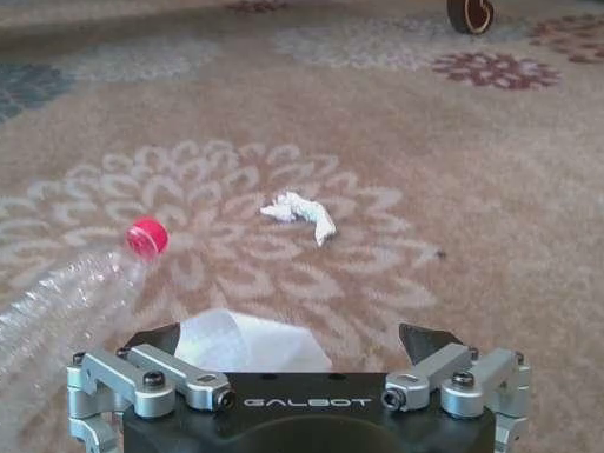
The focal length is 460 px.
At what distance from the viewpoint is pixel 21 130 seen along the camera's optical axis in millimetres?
622

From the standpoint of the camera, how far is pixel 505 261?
398 millimetres

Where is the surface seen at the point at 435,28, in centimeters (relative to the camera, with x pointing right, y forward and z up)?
(30.5, 108.1, 45.6)

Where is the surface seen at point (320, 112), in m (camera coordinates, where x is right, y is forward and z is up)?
(0.026, 0.666, 0.164)

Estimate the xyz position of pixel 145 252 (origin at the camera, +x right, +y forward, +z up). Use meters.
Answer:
(-0.126, 0.363, -0.021)

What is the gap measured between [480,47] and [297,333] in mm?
842

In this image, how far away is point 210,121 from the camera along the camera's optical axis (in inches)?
25.17

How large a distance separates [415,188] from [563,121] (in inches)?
11.38

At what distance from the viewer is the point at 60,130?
0.621 metres

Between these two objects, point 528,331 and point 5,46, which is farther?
point 5,46

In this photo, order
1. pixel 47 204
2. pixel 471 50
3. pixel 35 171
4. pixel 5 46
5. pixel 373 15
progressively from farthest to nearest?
pixel 373 15 > pixel 5 46 > pixel 471 50 > pixel 35 171 > pixel 47 204

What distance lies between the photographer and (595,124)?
63.0 cm

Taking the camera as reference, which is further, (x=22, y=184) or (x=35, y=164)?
(x=35, y=164)

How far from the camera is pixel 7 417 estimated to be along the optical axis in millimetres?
266

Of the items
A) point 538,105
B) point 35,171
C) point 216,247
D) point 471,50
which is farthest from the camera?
point 471,50

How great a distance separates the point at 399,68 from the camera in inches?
32.69

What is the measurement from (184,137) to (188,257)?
25.5cm

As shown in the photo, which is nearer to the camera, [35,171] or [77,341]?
[77,341]

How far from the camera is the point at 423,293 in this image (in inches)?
14.38

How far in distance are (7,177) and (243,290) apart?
346 mm

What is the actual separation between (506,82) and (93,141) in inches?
25.23

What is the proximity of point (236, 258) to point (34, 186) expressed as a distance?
272mm

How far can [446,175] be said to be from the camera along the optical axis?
20.32 inches
